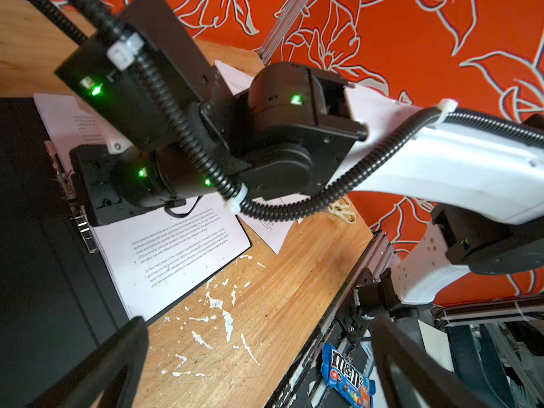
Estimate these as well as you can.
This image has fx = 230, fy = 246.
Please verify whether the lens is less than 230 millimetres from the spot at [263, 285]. no
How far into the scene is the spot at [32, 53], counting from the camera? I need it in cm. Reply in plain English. The spot at [32, 53] lies at roughly 31.9 centimetres from the camera.
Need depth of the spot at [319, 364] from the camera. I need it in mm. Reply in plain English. Seen from the camera, the spot at [319, 364] lies at a depth of 421 millimetres.
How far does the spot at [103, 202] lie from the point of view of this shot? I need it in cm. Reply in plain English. Measured from the camera, the spot at [103, 202] is 18.8 centimetres away.
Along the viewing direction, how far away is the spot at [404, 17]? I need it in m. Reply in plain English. The depth of the spot at [404, 17] is 0.601 metres.
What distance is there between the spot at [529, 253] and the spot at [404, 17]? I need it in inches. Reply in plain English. The distance separating the spot at [529, 253] and the spot at [404, 17] is roughly 25.1 inches.
